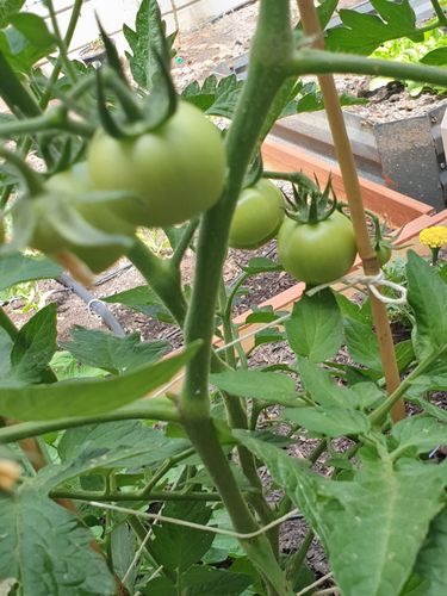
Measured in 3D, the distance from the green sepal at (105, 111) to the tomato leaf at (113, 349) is 0.362 m.
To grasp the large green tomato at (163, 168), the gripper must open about 0.054 m.
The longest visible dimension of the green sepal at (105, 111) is 0.028 m.
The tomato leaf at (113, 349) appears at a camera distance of 0.794 m.
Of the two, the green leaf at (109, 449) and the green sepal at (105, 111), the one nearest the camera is the green sepal.
